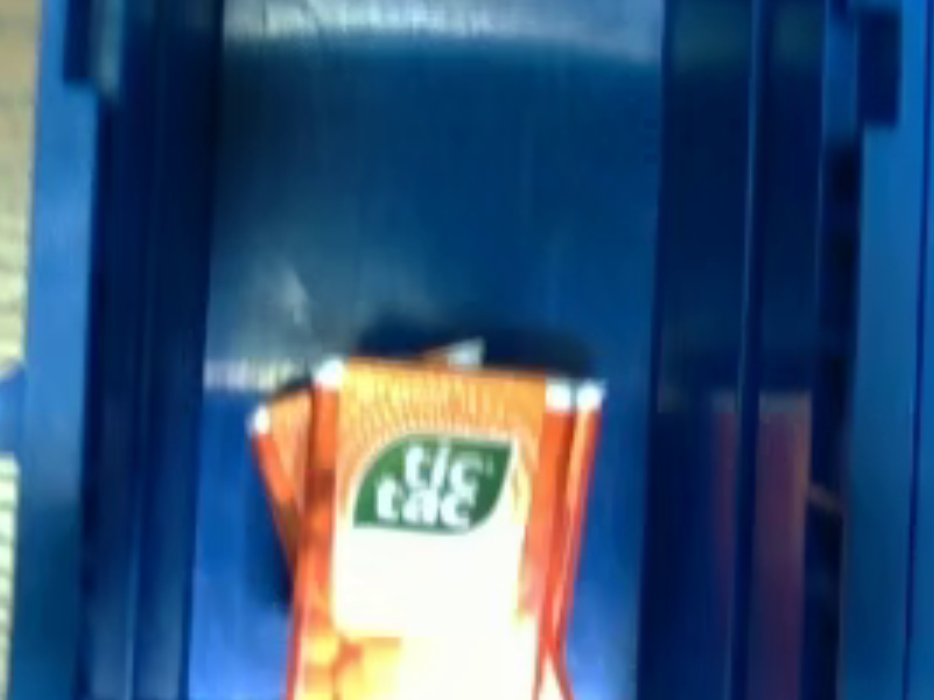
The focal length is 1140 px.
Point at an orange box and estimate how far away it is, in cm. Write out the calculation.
Location: (442, 439)
Edges: (295, 580), (549, 604)
Apparent size = sqrt((549 - 295)^2 + (604 - 580)^2) = 255 px
Physical size: about 3.5 cm
Distance = focal length * physical size / apparent size = 1140 * 3.5 / 255 = 15.6 cm
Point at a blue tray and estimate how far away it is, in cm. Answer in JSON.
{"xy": [526, 8], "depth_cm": 20.4}
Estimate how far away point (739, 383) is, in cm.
15.9
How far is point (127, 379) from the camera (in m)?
0.141
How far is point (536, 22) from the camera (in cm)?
20.4
